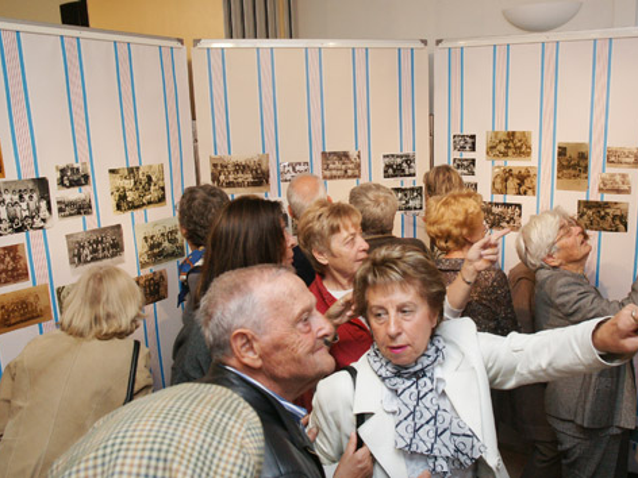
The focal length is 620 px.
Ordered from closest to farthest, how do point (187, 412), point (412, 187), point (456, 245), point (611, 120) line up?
point (187, 412), point (456, 245), point (611, 120), point (412, 187)

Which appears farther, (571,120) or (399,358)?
(571,120)

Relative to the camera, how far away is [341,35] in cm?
637

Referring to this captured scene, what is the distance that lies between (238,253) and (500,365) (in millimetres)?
1150

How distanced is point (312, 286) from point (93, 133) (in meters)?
1.69

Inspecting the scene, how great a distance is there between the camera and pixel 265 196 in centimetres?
447

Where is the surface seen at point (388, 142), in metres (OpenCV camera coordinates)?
(0.52, -0.72, 4.66)

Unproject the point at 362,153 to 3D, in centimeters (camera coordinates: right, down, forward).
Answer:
(32, -64, 461)

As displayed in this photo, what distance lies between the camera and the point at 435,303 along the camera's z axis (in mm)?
2113

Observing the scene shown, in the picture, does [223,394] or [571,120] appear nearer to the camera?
[223,394]

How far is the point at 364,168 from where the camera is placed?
4.63 m

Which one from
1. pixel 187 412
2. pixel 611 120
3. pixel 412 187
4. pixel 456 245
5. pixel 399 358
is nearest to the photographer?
pixel 187 412

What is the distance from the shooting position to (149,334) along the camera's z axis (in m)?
4.03

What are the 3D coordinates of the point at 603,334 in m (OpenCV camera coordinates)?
(0.76, 0.25, 1.68)

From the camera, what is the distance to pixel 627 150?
3988 mm

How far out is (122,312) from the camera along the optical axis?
2.67m

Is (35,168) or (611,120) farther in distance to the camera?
(611,120)

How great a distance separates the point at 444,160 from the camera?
15.2 ft

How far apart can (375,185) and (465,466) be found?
2034 millimetres

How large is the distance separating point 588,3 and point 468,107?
1602mm

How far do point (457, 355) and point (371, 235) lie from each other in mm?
1570

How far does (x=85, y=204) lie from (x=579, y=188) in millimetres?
3135

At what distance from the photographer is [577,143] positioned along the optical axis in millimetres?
4128
